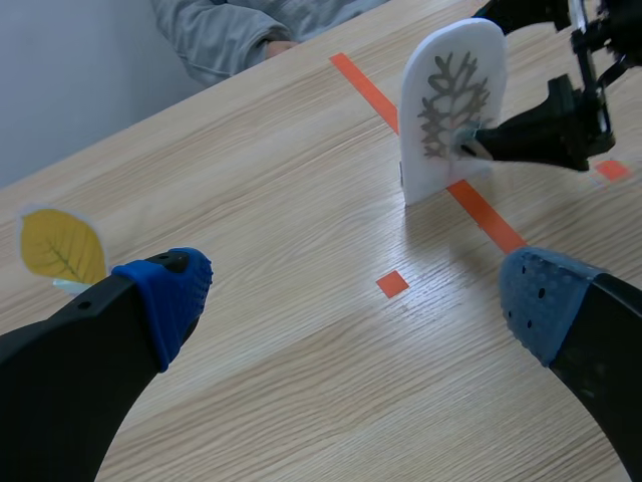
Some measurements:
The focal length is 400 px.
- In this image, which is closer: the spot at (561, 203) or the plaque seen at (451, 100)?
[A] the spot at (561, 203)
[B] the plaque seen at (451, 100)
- [B] the plaque seen at (451, 100)
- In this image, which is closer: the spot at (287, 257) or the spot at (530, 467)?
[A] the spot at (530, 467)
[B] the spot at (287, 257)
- [A] the spot at (530, 467)
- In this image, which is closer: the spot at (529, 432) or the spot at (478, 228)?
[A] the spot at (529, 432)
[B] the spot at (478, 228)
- [A] the spot at (529, 432)
